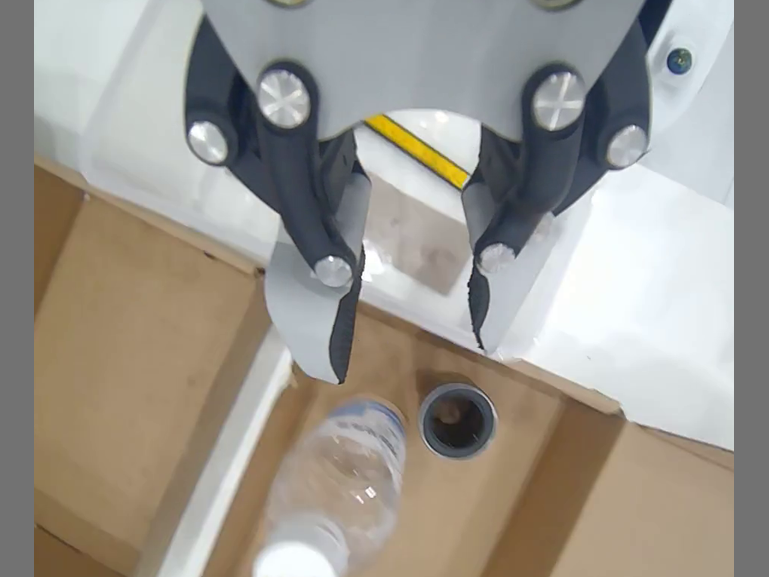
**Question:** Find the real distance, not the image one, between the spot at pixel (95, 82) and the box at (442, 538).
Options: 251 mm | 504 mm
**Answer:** 504 mm

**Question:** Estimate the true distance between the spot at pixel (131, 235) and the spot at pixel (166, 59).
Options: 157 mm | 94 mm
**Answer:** 157 mm

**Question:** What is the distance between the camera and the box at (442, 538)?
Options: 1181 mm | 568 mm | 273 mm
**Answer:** 273 mm

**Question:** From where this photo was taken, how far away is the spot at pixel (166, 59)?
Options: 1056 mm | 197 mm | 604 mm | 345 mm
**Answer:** 345 mm

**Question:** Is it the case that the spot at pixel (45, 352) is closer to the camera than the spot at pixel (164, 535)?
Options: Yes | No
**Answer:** No

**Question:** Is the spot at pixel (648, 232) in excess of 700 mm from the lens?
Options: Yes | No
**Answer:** No

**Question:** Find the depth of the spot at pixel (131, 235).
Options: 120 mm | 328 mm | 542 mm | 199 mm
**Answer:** 328 mm

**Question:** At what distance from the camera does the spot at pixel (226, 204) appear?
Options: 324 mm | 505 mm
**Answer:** 324 mm

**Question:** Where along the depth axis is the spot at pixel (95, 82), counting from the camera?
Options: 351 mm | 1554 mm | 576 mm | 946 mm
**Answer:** 351 mm

